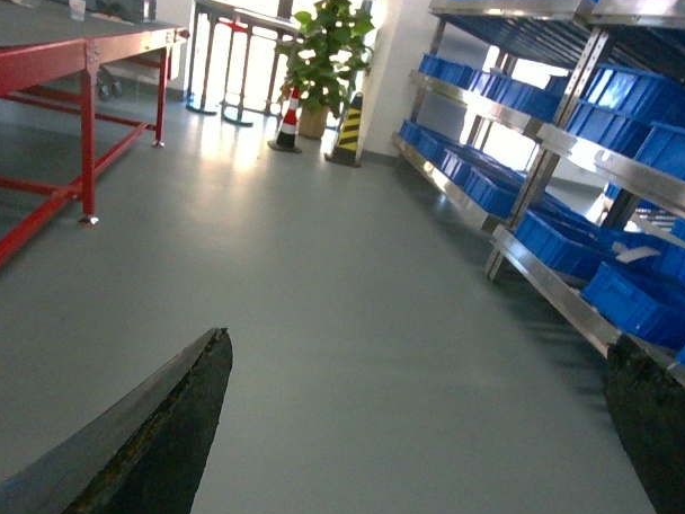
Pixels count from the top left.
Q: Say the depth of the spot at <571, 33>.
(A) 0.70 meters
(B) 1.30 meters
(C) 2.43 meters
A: C
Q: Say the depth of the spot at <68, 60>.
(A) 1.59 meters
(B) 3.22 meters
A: A
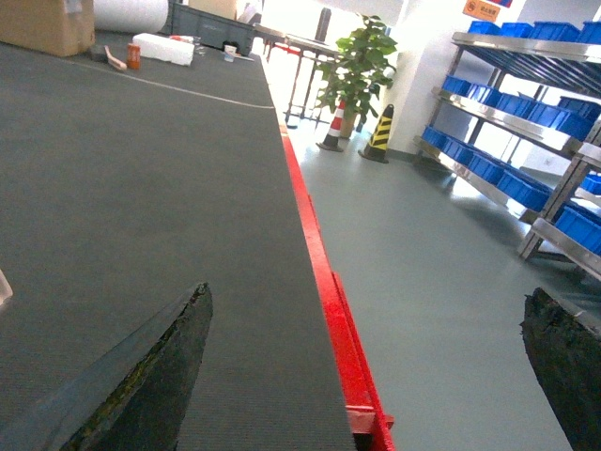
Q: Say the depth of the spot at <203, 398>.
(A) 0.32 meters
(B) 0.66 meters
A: A
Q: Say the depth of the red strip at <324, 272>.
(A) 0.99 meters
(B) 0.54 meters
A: B
